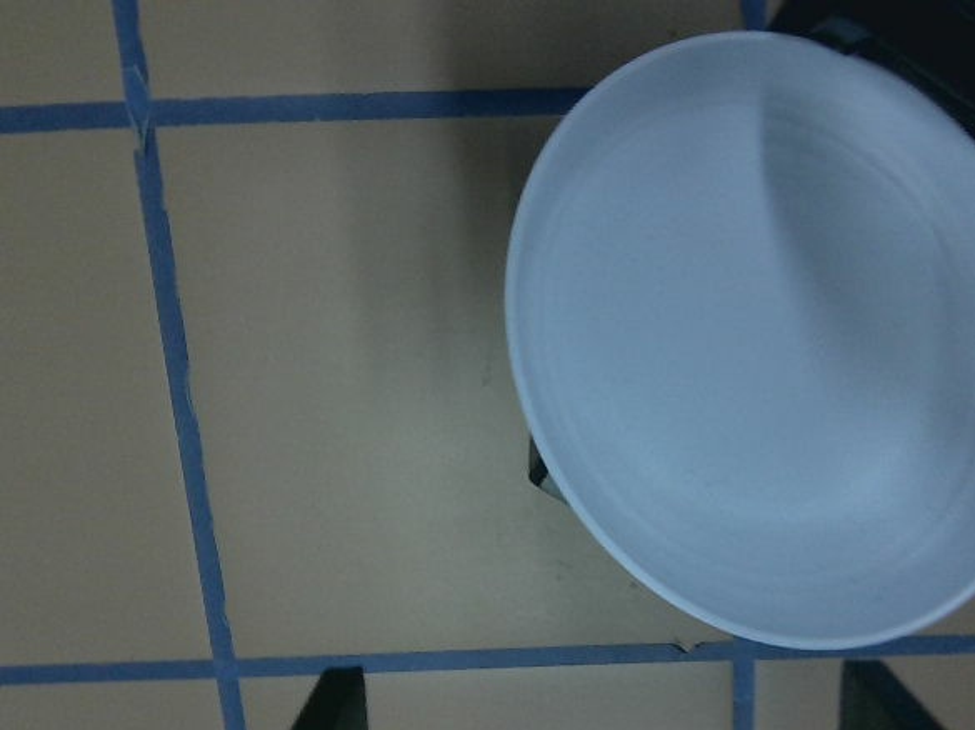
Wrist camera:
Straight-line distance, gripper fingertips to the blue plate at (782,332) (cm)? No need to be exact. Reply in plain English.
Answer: Right now, the blue plate at (782,332) is 17 cm from the gripper tips.
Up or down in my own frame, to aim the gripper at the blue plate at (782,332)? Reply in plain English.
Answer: In the end effector's frame, pointing straight at the blue plate at (782,332) requires the gripper to move up.
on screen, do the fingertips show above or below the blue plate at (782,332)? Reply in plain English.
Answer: The fingertips appear below the blue plate at (782,332) in the picture.
